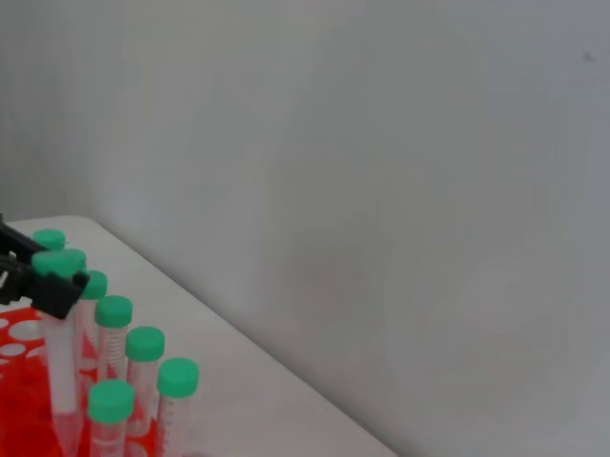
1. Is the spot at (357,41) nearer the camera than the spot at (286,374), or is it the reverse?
The spot at (357,41).
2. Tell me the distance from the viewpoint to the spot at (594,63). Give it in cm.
~30.6 cm.
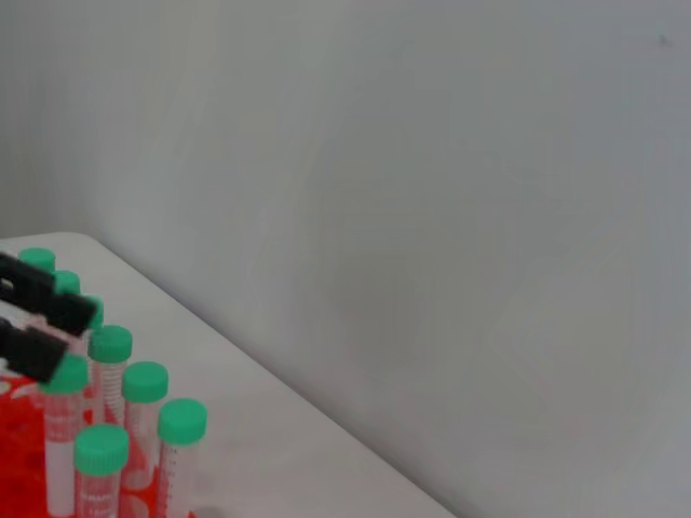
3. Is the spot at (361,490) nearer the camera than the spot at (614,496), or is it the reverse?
The spot at (614,496).
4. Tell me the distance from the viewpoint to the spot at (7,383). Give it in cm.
~37.3 cm.
